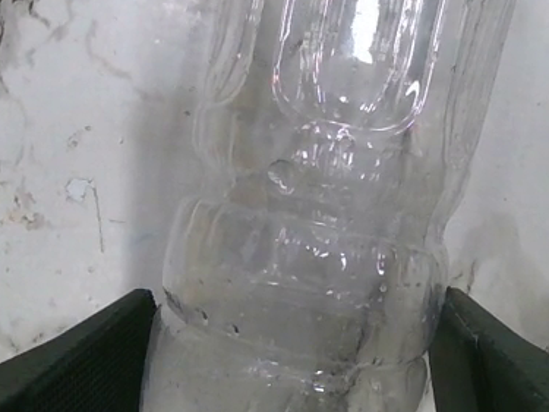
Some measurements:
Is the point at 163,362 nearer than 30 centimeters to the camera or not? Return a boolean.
true
